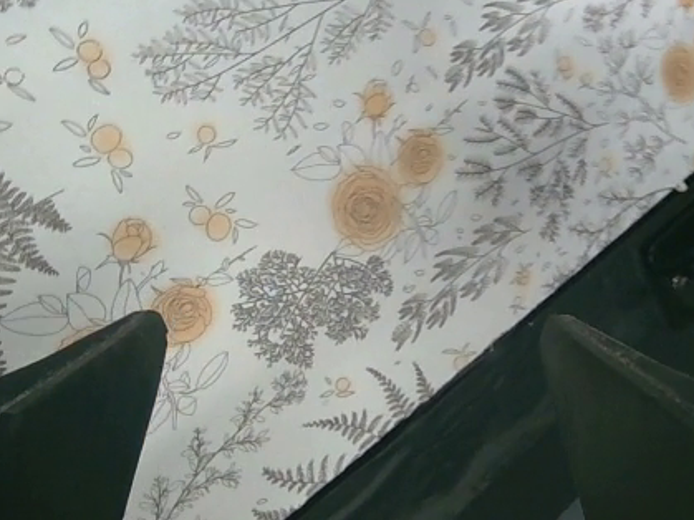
How far is pixel (510, 444) beyond pixel (207, 500) as seen from the camera? Give it in inches. A rough figure will do. Around 3 inches
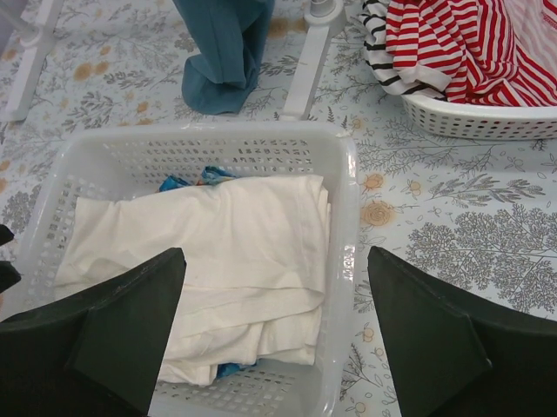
How far is pixel (521, 267) beyond pixel (489, 387) as seen from the camera? Give it in inches. A rough figure will do. Around 10 inches
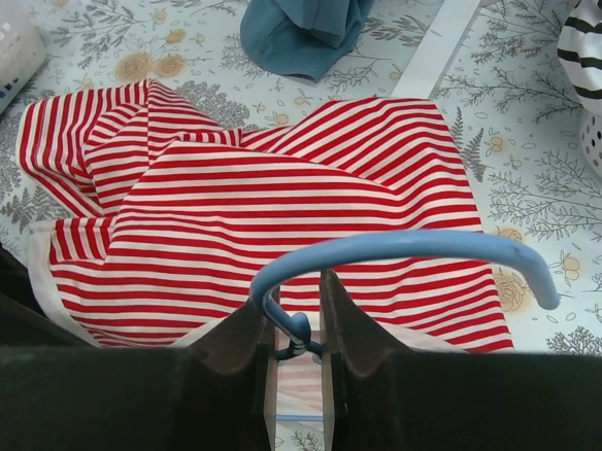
How far is pixel (527, 20) beyond pixel (168, 206) as seen from the camera? Give it in inches. A rough figure will do. Around 3 inches
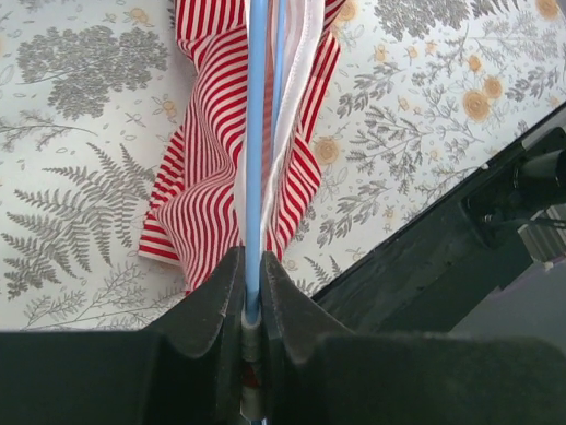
How far is pixel (167, 137) beyond pixel (204, 377) as seen from the camera? Give it in inches. A rough figure will do. Around 13 inches
